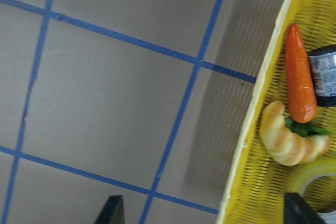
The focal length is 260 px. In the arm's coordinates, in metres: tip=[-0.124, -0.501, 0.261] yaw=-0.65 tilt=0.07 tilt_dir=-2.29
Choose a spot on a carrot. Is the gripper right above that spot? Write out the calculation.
Carrot: pixel (299, 79)
Where the gripper would land: (190, 110)
Error right in the image ≈ 0.153 m
Error up in the image ≈ 0.050 m
Image right, in the arm's axes = (cos(yaw), sin(yaw)) = (cos(-0.65), sin(-0.65)) = (0.796, -0.605)
Image up, in the arm's axes = (-sin(yaw), cos(yaw)) = (0.605, 0.796)
Move = error right * image right + error up * image up = 0.153 * (0.796, -0.605) + 0.050 * (0.605, 0.796) = (0.152, -0.053) m
Goal = tip + move = (-0.124, -0.501) + (0.152, -0.053) = (0.028, -0.554) m
Length of the move = sqrt(0.152^2 + (-0.053)^2) = 0.161 m
Lined up (within 0.02 m)? 0.161 >= 0.02, so no
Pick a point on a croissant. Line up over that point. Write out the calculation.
Croissant: pixel (283, 139)
Where the gripper would land: (190, 110)
Error right in the image ≈ 0.134 m
Error up in the image ≈ -0.038 m
Image right, in the arm's axes = (cos(yaw), sin(yaw)) = (cos(-0.65), sin(-0.65)) = (0.796, -0.605)
Image up, in the arm's axes = (-sin(yaw), cos(yaw)) = (0.605, 0.796)
Move = error right * image right + error up * image up = 0.134 * (0.796, -0.605) + (-0.038) * (0.605, 0.796) = (0.084, -0.111) m
Goal = tip + move = (-0.124, -0.501) + (0.084, -0.111) = (-0.040, -0.612) m
Length of the move = sqrt(0.084^2 + (-0.111)^2) = 0.139 m
Lined up before moving (within 0.02 m)? 0.139 >= 0.02, so no
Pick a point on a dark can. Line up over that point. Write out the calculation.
Dark can: pixel (329, 76)
Where the gripper would land: (190, 110)
Error right in the image ≈ 0.190 m
Error up in the image ≈ 0.053 m
Image right, in the arm's axes = (cos(yaw), sin(yaw)) = (cos(-0.65), sin(-0.65)) = (0.796, -0.605)
Image up, in the arm's axes = (-sin(yaw), cos(yaw)) = (0.605, 0.796)
Move = error right * image right + error up * image up = 0.190 * (0.796, -0.605) + 0.053 * (0.605, 0.796) = (0.183, -0.073) m
Goal = tip + move = (-0.124, -0.501) + (0.183, -0.073) = (0.059, -0.574) m
Length of the move = sqrt(0.183^2 + (-0.073)^2) = 0.197 m
Lined up before moving (within 0.02 m)? 0.197 >= 0.02, so no
